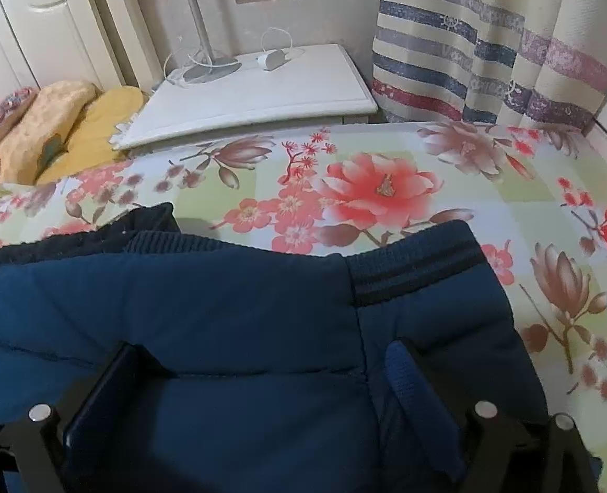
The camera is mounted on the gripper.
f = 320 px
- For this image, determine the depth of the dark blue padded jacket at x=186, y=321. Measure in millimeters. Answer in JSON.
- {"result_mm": 104}
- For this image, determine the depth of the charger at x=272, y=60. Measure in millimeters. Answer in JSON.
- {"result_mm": 651}
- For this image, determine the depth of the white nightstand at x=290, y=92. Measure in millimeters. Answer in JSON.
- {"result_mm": 578}
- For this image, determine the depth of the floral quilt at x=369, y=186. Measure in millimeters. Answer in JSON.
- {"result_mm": 199}
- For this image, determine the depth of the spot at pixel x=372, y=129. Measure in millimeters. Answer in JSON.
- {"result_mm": 239}
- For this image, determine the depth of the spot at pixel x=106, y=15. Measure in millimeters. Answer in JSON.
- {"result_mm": 584}
